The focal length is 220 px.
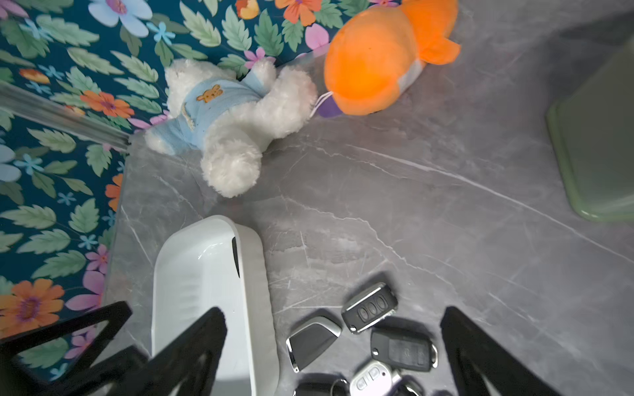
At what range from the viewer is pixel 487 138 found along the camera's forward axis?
265mm

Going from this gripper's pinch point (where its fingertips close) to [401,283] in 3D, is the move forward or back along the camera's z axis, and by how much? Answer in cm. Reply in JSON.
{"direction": "forward", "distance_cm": 17.0}

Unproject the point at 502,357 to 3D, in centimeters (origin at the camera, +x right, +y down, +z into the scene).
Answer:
(5.2, 4.5, 6.5)

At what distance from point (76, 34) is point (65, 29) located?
12mm

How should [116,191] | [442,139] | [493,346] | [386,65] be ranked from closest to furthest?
1. [493,346]
2. [386,65]
3. [442,139]
4. [116,191]

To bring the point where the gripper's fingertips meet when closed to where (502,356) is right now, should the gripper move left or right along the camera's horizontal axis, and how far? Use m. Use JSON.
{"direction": "right", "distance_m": 0.052}

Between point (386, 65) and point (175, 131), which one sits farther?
point (175, 131)

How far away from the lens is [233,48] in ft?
1.326

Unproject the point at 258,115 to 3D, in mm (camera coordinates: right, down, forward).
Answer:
(-90, -99, 303)

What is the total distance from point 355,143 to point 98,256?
0.656 m

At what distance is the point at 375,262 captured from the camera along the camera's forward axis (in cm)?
28.1

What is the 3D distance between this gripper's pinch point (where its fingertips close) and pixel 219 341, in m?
0.046

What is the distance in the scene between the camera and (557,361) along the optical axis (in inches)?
8.00

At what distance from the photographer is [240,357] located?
318mm

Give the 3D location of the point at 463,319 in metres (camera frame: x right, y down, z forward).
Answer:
(0.051, 0.043, 0.081)

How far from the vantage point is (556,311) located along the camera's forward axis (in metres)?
0.211

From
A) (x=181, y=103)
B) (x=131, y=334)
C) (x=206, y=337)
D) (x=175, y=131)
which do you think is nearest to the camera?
(x=206, y=337)

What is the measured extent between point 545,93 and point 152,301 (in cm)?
65.6

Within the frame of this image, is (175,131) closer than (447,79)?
No

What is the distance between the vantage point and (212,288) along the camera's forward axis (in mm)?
362

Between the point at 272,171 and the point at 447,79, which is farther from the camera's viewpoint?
the point at 272,171

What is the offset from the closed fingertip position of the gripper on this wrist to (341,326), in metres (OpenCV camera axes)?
(0.021, 0.106, 0.186)

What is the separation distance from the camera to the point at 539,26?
27.1 cm

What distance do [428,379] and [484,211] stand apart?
0.181m

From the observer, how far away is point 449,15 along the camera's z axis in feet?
0.849

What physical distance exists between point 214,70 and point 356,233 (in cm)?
34.1
